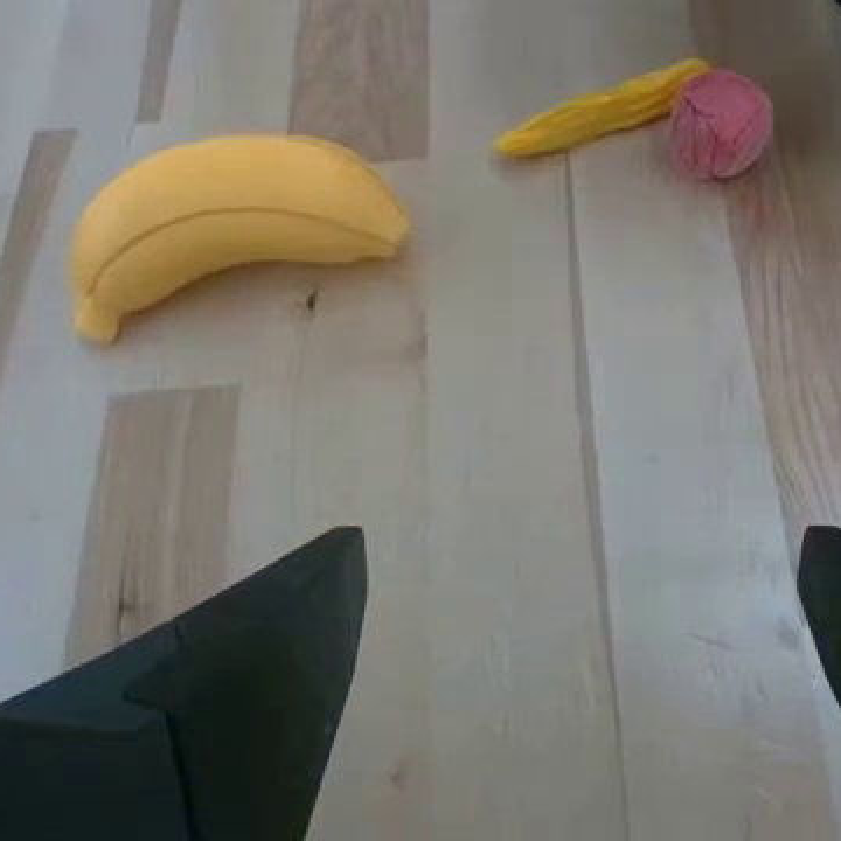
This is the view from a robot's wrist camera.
I need the width of the strawberry. No need to be exact. -> 27mm
